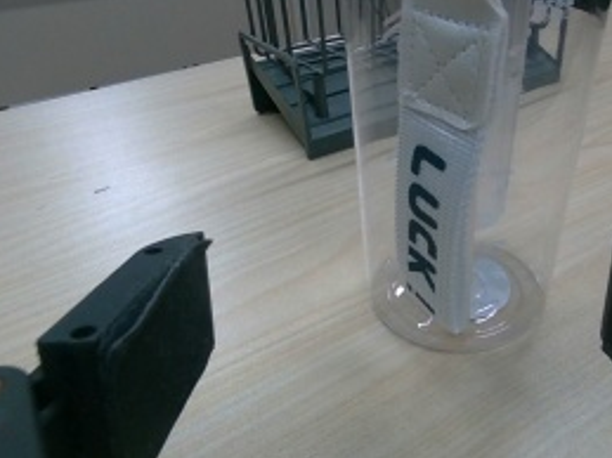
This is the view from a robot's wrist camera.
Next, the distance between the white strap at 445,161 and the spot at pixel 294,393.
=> The distance is about 9.8 cm.
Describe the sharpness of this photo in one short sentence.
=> The photo is slightly soft and grainy, without crisp fine detail.
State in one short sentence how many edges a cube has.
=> A cube has twelve edges.
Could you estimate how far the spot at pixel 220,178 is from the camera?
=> The camera is 30.9 cm from the spot at pixel 220,178.
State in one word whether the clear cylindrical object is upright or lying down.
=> Upright
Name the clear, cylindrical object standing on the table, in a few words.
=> A transparent plastic bottle or container
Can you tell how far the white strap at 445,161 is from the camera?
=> 11.7 cm, roughly.
